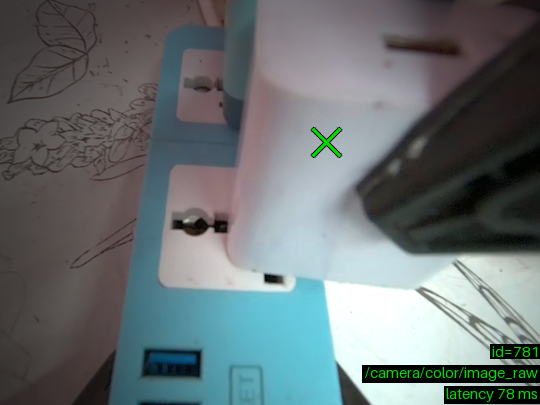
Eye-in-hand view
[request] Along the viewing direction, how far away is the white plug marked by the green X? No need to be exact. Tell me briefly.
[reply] It's roughly 5 cm from the lens.
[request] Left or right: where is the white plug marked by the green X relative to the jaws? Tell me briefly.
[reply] Right for the white plug marked by the green X.
